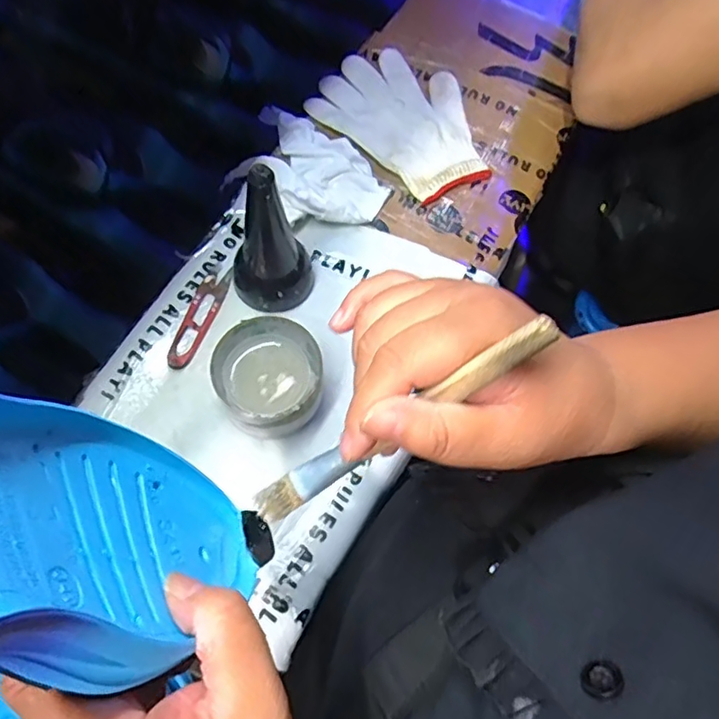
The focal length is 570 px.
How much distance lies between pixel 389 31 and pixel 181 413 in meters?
0.49

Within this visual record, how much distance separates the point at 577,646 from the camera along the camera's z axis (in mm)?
181

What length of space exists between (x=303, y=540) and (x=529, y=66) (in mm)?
571

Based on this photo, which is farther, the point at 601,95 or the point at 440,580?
the point at 601,95

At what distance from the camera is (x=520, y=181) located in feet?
1.94

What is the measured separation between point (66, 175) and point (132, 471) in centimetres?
44.5

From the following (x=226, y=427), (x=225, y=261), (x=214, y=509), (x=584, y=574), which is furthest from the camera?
(x=225, y=261)

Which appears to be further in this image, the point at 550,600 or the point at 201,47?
the point at 201,47

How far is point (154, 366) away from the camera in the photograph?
475mm

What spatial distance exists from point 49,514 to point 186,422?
0.934ft

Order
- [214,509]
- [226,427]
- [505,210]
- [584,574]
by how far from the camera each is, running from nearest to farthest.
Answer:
[584,574] < [214,509] < [226,427] < [505,210]

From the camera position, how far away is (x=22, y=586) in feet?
0.51

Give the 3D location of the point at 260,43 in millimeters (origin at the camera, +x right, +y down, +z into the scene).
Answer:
(-121, -385, 698)

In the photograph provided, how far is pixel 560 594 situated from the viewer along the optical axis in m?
0.20

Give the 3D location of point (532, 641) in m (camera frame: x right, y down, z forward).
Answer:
(0.057, 0.092, 0.187)

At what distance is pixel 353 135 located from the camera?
1.897 feet

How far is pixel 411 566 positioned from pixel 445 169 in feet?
1.32

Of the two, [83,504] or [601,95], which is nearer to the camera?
[83,504]

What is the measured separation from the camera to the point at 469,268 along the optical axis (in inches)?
21.15

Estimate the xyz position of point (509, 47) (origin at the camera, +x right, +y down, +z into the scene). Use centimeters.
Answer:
(17.3, -36.1, 66.2)

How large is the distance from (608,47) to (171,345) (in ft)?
1.48

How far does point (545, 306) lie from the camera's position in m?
1.29

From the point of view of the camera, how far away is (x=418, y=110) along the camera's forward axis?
599 mm
